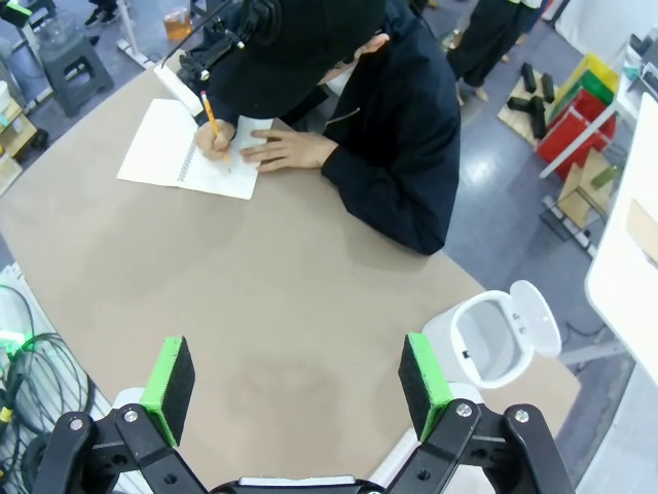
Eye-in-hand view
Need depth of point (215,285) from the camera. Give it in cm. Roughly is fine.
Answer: Approximately 60 centimetres.
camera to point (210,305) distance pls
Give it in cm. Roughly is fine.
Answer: Approximately 59 centimetres.
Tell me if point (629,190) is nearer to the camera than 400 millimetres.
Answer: No.
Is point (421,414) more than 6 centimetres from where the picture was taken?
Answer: Yes.
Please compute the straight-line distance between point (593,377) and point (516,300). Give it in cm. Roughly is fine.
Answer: Approximately 162 centimetres.
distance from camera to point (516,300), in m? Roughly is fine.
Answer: Approximately 0.49 metres.
